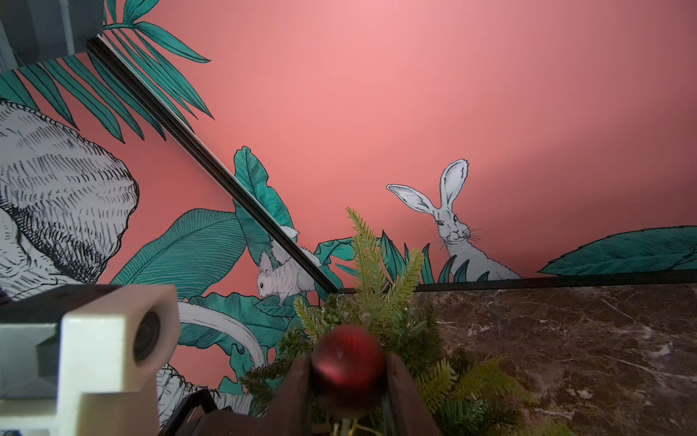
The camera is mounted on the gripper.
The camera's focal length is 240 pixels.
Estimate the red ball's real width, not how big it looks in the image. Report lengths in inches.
1.0
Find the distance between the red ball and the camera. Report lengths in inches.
3.1
